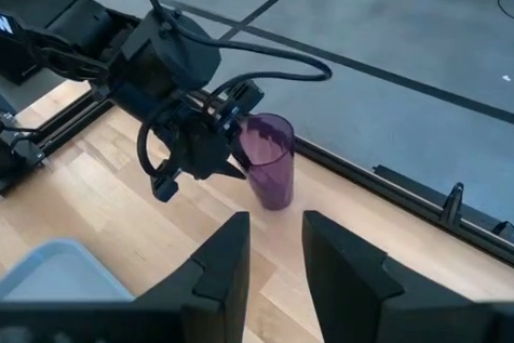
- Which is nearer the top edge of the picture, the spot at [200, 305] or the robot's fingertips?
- the robot's fingertips
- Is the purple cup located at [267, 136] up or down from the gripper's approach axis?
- down
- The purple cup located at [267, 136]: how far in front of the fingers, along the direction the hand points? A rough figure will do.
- 40cm
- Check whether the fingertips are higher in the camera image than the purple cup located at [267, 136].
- no
